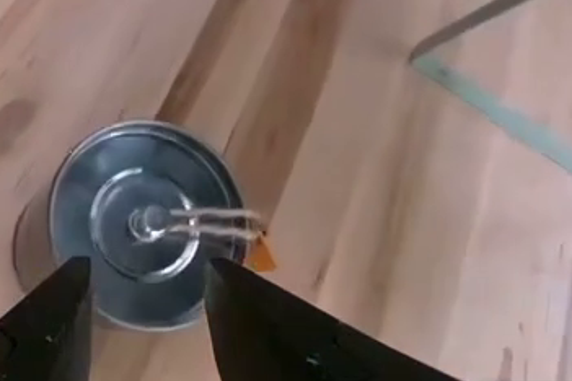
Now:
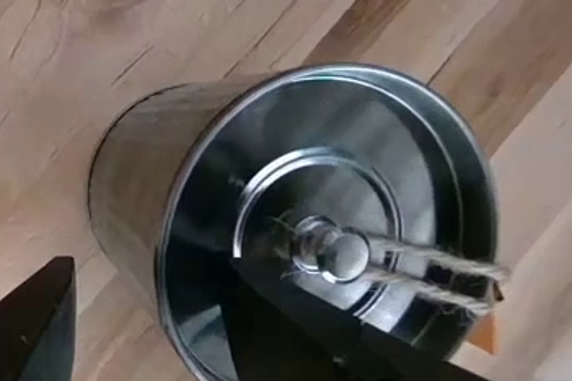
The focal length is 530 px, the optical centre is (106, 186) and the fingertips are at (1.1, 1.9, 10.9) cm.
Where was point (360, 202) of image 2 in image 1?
[165, 194]
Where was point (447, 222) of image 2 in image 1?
[220, 197]
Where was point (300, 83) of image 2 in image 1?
[112, 138]
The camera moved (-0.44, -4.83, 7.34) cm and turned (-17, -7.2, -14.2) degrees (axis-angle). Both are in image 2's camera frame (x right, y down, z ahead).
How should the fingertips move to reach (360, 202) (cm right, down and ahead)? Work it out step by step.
Same point in image 1: (165, 194)
Lens distortion: small
With the camera's turn undone = (165, 194) rotated by (17, 7.2, 14.2) degrees = (253, 57)
Disparity in y = 57 - 202 = -145 px
Pixels from centre = 57 - 186 = -129 px
Depth = (focal length * move down - pixels from centre * move ahead) / disparity = (530 * (-4.83) - (-129) * 7.34) / (-145) = (-2559.9 - (-946.86)) / (-145) = -1613.04 / (-145) = 11.1 cm
Right of the camera = (x - centre x) * depth / focal length = (360 - 106) * 11.1 / 530 = 5.3 cm
Down from the camera = (y - centre y) * depth / focal length = (202 - 186) * 11.1 / 530 = 0.3 cm
From the fingertips = (right, down, depth) - fingertips = (5.3, 0.3, 11.1) - (1.1, 1.9, 10.9) = (4.2, -1.6, 0.2) cm
Would closing now pinch that exact spot? maybe
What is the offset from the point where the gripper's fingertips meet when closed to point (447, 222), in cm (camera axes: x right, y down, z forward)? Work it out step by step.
Same point in image 1: (220, 197)
Lens distortion: small
With the camera's turn undone = (220, 197) rotated by (17, 7.2, 14.2) degrees = (310, 74)
Disparity in y = 74 - 222 = -148 px
Pixels from centre = 74 - 186 = -112 px
Depth = (focal length * move down - pixels from centre * move ahead) / disparity = (530 * (-4.83) - (-112) * 7.34) / (-148) = (-2559.9 - (-822.08)) / (-148) = -1737.82 / (-148) = 11.7 cm
Right of the camera = (x - centre x) * depth / focal length = (447 - 106) * 11.7 / 530 = 7.5 cm
Down from the camera = (y - centre y) * depth / focal length = (222 - 186) * 11.7 / 530 = 0.8 cm
From the fingertips = (right, down, depth) - fingertips = (7.5, 0.8, 11.7) - (1.1, 1.9, 10.9) = (6.4, -1.1, 0.8) cm
Would closing now pinch that exact spot? no
